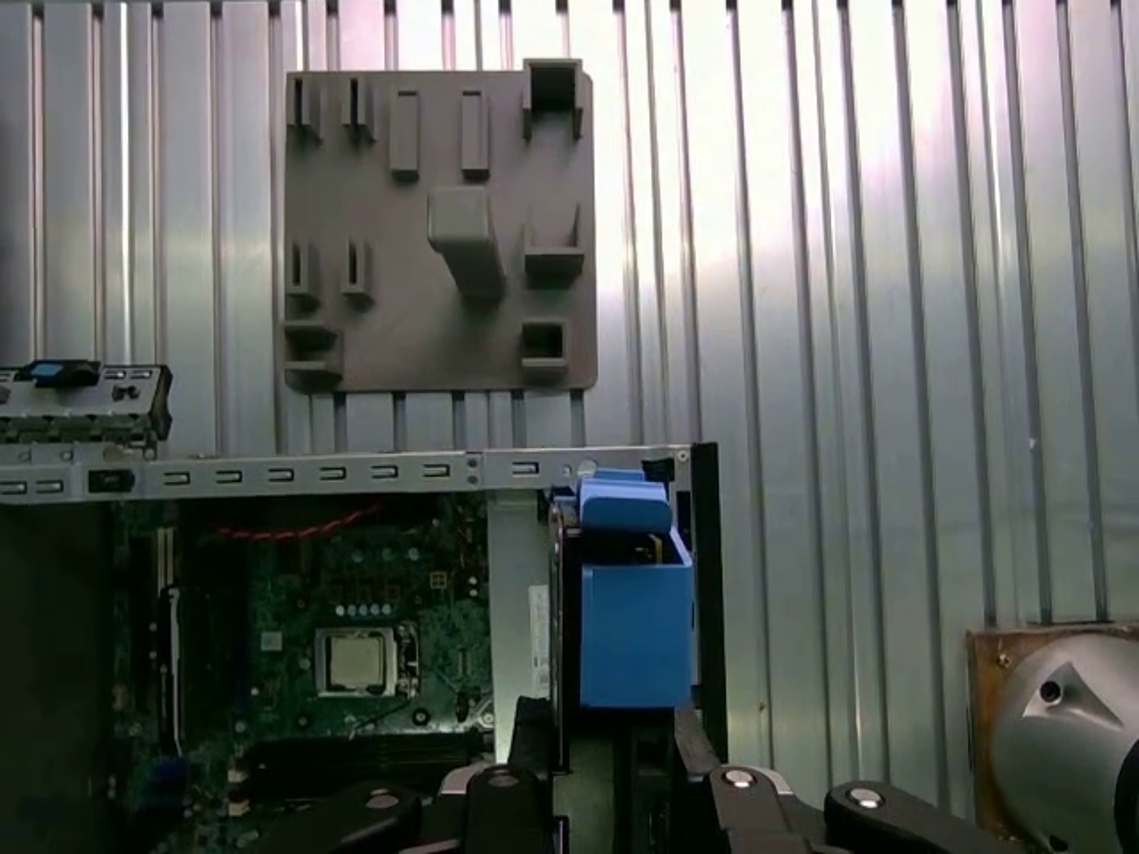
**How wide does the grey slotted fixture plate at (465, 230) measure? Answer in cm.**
roughly 20.4 centimetres

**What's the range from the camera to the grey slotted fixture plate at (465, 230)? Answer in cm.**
33.1 centimetres.

